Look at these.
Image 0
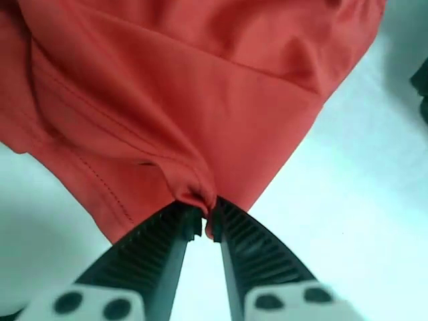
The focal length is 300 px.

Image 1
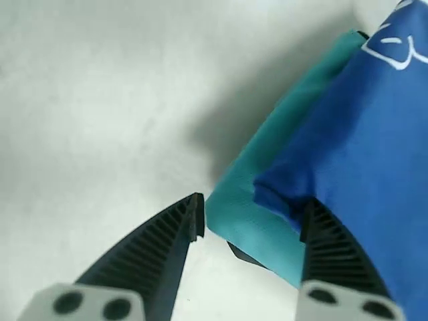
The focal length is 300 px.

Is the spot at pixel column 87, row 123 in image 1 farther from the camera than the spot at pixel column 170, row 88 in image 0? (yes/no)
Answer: yes
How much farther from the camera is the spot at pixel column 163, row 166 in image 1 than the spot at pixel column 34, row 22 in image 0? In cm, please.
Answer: 7.6 centimeters
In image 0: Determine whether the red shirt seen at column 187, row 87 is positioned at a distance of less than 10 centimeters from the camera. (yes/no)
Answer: no
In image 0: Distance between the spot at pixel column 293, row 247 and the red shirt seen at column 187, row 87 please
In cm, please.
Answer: 11.1 centimeters
